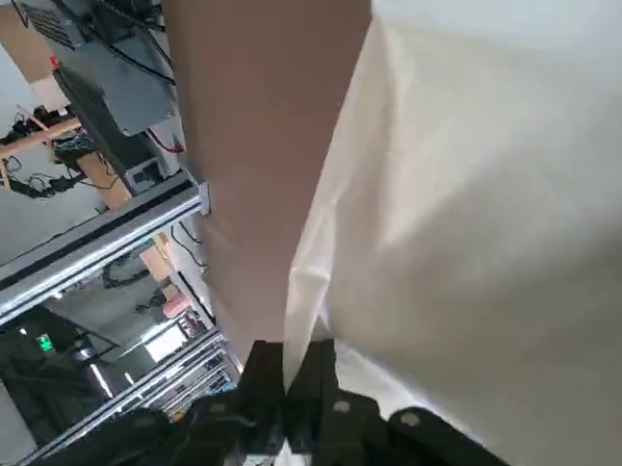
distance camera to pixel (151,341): 159 inches
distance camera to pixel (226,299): 33 inches
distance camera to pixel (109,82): 14 inches
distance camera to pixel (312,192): 9 inches
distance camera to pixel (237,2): 8 inches
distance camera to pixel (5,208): 126 inches
